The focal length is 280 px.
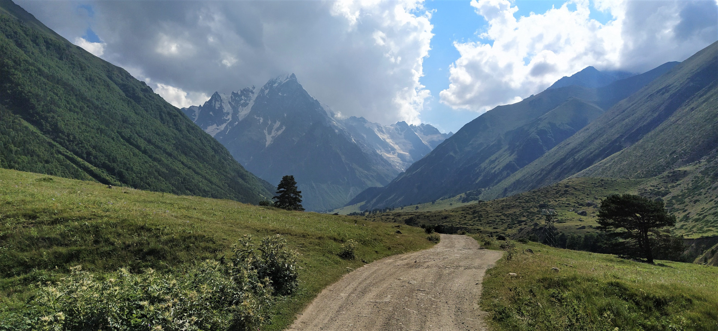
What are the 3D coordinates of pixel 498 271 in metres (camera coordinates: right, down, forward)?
(11.64, 8.82, 23.22)

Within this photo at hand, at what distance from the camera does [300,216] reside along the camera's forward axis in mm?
45375

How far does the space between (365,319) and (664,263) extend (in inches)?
2108

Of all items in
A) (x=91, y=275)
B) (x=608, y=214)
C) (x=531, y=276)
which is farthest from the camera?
(x=608, y=214)

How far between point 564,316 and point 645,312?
4.25 meters

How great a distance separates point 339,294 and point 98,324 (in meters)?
11.9

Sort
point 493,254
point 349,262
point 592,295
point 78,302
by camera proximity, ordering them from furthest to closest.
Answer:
point 493,254 > point 349,262 > point 592,295 > point 78,302

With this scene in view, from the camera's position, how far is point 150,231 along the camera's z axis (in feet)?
66.7

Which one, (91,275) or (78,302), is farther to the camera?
(91,275)

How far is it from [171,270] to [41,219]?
1100cm

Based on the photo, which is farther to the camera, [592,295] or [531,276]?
[531,276]

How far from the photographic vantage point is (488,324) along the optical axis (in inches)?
563

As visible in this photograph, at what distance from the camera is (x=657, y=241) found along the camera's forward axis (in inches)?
2403

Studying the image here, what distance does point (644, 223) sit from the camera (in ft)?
155

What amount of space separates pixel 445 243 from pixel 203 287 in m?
38.7

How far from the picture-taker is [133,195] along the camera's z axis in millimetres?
35125

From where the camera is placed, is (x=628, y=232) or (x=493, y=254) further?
(x=628, y=232)

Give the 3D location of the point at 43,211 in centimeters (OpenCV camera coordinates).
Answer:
(-2292, 335, 2017)

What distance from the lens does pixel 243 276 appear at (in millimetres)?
14805

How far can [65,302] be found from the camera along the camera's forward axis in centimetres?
965

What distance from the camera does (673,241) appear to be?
68.4m

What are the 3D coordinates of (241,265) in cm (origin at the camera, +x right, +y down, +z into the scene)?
(-662, 565, 1565)

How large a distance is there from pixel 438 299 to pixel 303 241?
14371 millimetres
